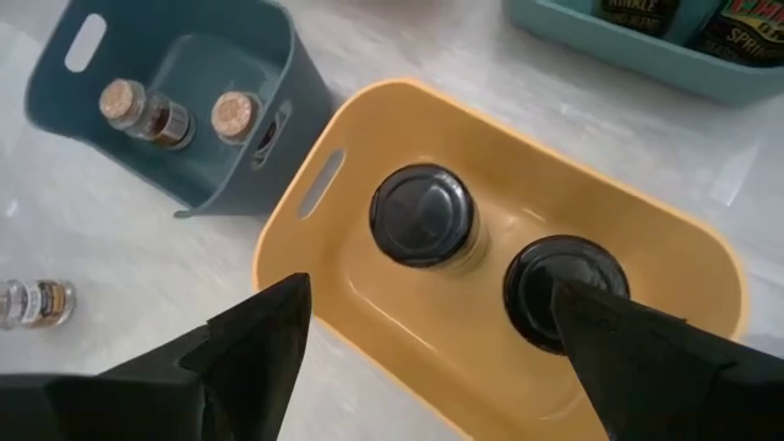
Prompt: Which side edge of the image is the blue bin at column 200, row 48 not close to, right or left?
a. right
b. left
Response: a

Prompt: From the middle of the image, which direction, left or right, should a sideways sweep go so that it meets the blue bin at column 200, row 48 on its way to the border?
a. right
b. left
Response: b

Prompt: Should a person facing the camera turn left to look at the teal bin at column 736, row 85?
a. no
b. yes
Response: b

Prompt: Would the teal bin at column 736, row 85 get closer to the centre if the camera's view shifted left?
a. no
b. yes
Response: a

